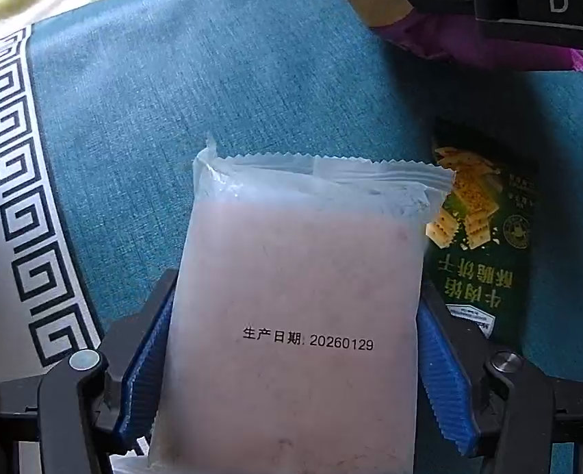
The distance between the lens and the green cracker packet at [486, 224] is 15.5 cm.
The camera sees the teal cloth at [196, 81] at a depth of 17.4 cm.
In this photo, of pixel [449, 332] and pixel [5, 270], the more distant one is pixel [5, 270].
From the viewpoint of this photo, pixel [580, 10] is 6.4 cm away.
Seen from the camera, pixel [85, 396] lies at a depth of 7.1 cm.
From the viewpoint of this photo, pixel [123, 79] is 17.1 cm away.
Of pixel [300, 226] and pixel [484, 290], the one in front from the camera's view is pixel [300, 226].
